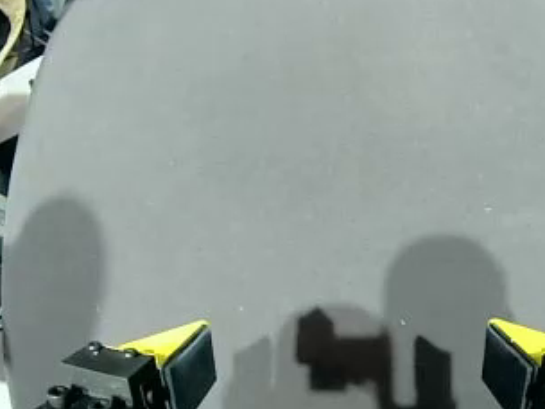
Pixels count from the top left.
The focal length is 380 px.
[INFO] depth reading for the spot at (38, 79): 37.2 cm
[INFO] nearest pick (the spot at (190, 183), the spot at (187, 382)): The spot at (187, 382)
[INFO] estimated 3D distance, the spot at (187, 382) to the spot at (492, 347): 9.0 cm
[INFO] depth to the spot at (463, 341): 19.1 cm
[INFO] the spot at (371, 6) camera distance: 28.0 cm
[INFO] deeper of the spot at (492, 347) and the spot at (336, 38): The spot at (336, 38)
